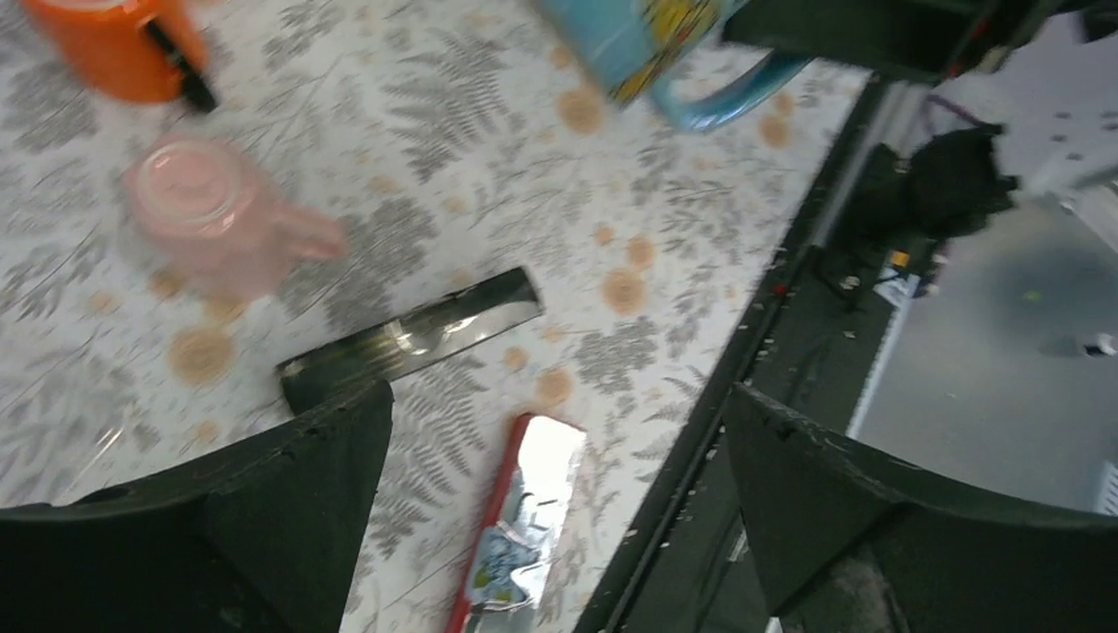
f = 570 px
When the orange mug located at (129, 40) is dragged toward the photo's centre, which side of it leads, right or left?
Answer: right
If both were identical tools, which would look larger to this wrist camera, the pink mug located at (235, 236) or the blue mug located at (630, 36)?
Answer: the blue mug
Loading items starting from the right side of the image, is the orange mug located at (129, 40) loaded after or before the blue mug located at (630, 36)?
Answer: after
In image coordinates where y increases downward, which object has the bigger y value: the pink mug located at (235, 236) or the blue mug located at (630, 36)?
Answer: the pink mug
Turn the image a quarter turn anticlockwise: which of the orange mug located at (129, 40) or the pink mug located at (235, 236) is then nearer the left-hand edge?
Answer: the orange mug
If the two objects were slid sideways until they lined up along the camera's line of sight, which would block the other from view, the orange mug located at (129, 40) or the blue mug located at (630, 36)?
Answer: the blue mug
